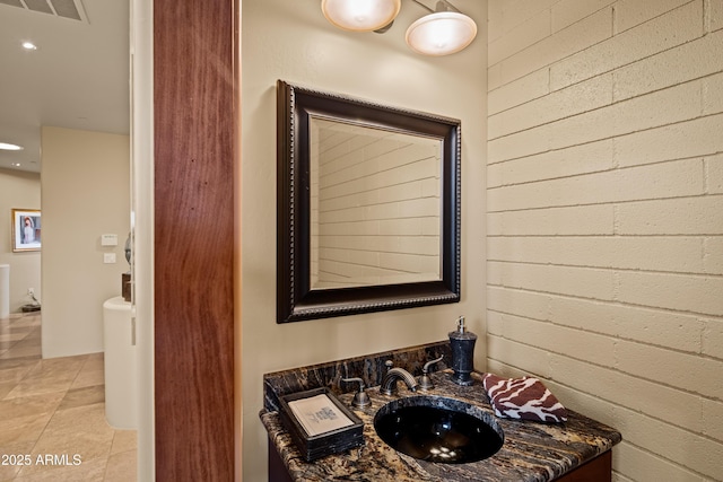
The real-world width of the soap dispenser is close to seven centimetres.
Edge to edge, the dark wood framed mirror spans sixty-nine centimetres.
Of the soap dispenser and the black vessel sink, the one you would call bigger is the black vessel sink.
